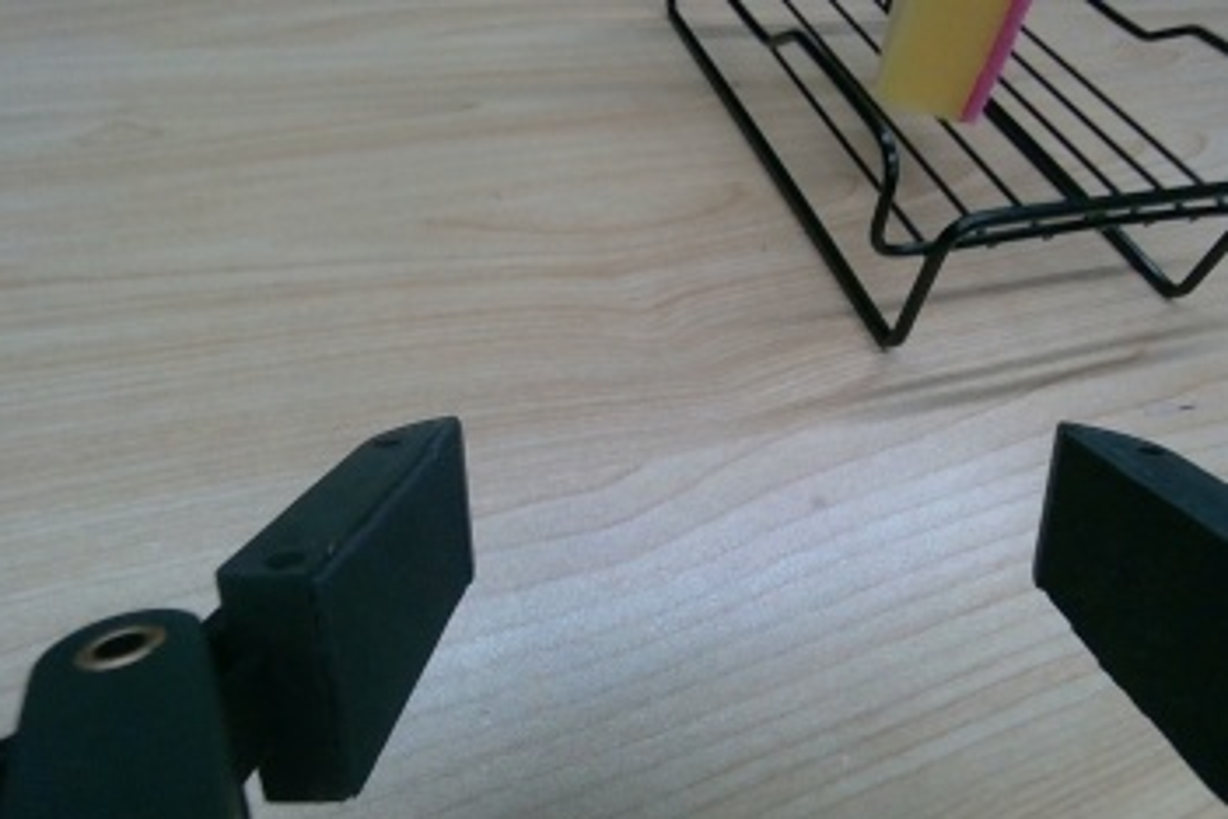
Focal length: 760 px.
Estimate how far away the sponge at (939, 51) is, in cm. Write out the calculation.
Physical span ≈ 3.3 cm
Endpoints: (883, 40), (1003, 64)
Span in the image = √((1003 - 883)² + (64 - 40)²) = 122 px
Depth = focal length · physical span / span in the image = 760 · 3.3 / 122 = 20.6 cm
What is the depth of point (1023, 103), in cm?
30.4
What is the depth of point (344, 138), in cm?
23.4
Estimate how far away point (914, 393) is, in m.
0.202
